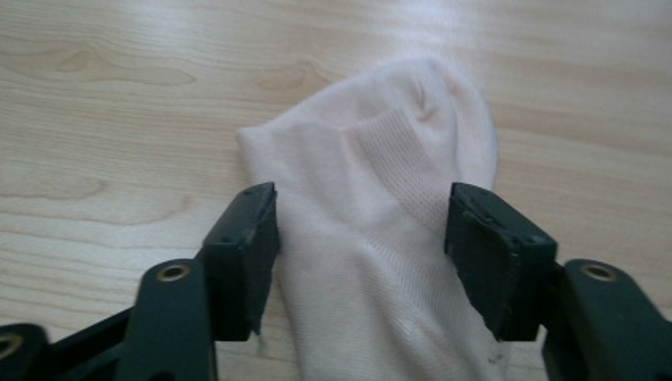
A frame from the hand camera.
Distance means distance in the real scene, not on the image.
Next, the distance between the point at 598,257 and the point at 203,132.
15.2 centimetres

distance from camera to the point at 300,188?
9.9 centimetres

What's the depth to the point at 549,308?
6.6 centimetres

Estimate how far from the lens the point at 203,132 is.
13.9 centimetres

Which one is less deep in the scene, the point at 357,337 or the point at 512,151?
the point at 357,337

